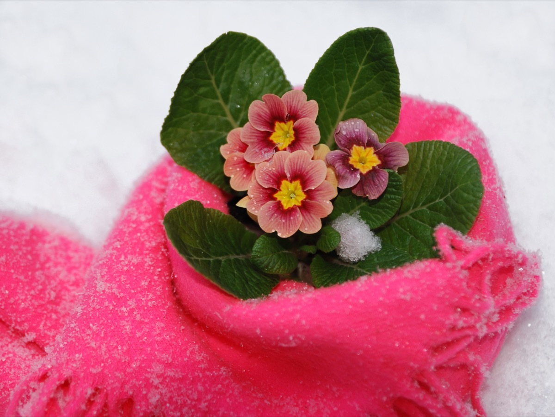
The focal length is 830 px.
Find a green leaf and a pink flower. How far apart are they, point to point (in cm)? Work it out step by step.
Green leaf: at (218, 102), depth ≈ 35.6 cm
Pink flower: at (291, 193), depth ≈ 32.5 cm
Gap across the image ≈ 5.0 cm
Depth gap = 35.6 - 32.5 = 3.1 cm
Distance = √(gap across the image² + depth gap²) = √(5.0² + 3.1²) = 5.9 cm
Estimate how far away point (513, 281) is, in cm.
33.3
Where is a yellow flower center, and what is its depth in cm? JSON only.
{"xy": [290, 194], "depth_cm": 32.5}
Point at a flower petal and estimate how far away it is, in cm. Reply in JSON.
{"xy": [279, 219], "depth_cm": 32.4}
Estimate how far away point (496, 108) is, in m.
0.441
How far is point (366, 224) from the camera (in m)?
0.338
